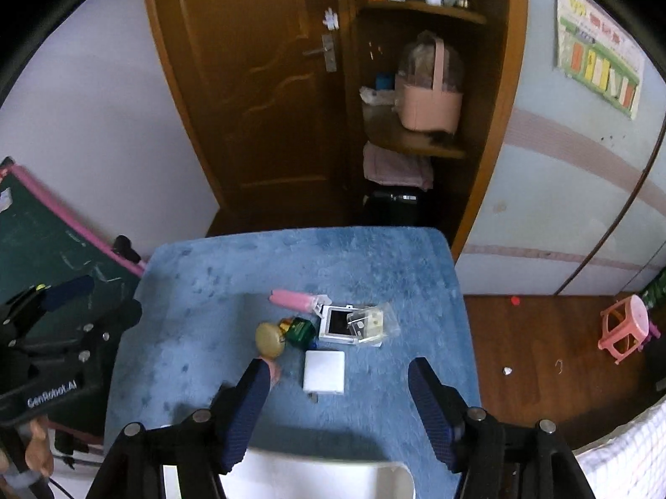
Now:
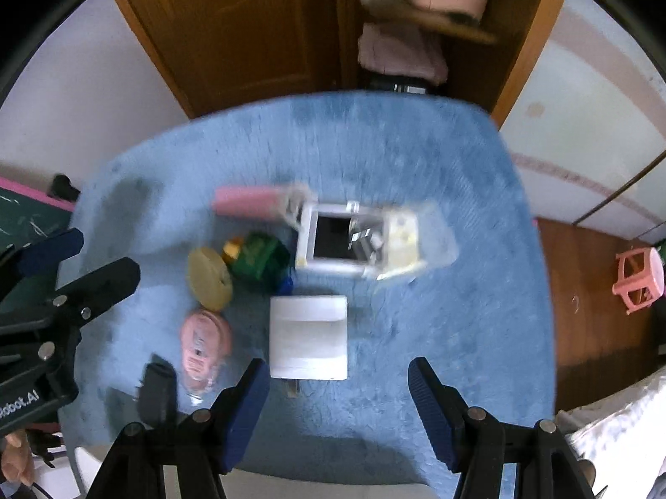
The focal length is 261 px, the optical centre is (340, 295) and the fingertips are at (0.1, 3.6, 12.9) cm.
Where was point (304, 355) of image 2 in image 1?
[320, 380]
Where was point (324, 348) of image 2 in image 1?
[331, 376]
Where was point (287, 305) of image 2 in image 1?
[312, 355]
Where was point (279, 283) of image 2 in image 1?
[309, 345]
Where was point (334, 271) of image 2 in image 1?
[339, 340]
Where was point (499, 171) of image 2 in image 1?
[441, 277]
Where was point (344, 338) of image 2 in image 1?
[342, 373]
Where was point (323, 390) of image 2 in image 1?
[330, 402]
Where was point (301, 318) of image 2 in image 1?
[319, 361]
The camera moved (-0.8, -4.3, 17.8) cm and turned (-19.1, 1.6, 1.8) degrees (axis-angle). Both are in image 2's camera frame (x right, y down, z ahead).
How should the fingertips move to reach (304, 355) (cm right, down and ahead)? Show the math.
In image 1: (320, 380)
Lens distortion: small
Without the rotation = (320, 380) rotated by (19.1, -1.6, -1.8) degrees = (315, 291)
Shift in y = 291 - 355 = -64 px
Pixels from centre = 291 - 295 = -4 px
Depth = (focal length * move down - pixels from centre * move ahead) / shift = (261 * (-4.3) - (-4) * 17.8) / (-64) = (-1122.3 - (-71.2)) / (-64) = -1051.1 / (-64) = 16.4 cm
Right of the camera = (x - centre x) * depth / focal length = (304 - 340) * 16.4 / 261 = -2.3 cm
Down from the camera = (y - centre y) * depth / focal length = (355 - 295) * 16.4 / 261 = 3.8 cm
Offset = (right, down, depth) - fingertips = (-2.3, 3.8, 16.4) - (0.1, 3.6, 12.9) = (-2.4, 0.2, 3.5) cm
Between the fingers? no
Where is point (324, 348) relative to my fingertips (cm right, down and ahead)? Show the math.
In image 1: (331, 376)
Lens distortion: too large to triangulate
Depth ≈ 16.9 cm
Right of the camera = (x - centre x) * depth / focal length = (324 - 340) * 16.9 / 261 = -1.0 cm
Down from the camera = (y - centre y) * depth / focal length = (348 - 295) * 16.9 / 261 = 3.4 cm
Offset = (right, down, depth) - fingertips = (-1.0, 3.4, 16.9) - (0.1, 3.6, 12.9) = (-1.1, -0.2, 4.0) cm
Between the fingers? no
